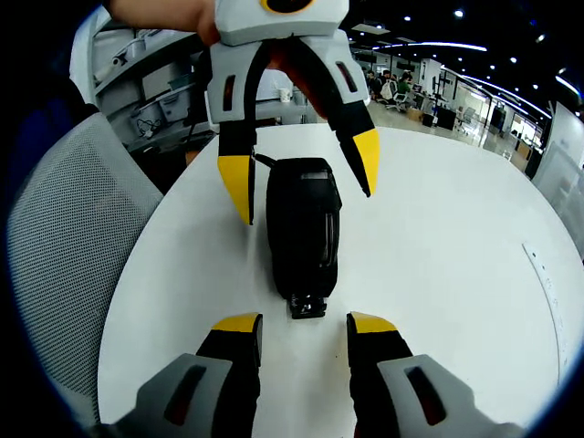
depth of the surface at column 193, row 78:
89.9 centimetres.
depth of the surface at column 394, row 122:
305.0 centimetres.
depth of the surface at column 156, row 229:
20.2 centimetres.
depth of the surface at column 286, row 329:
12.4 centimetres.
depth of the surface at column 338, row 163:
28.8 centimetres.
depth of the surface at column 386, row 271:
15.3 centimetres.
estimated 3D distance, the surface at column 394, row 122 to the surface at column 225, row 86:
397.1 centimetres.
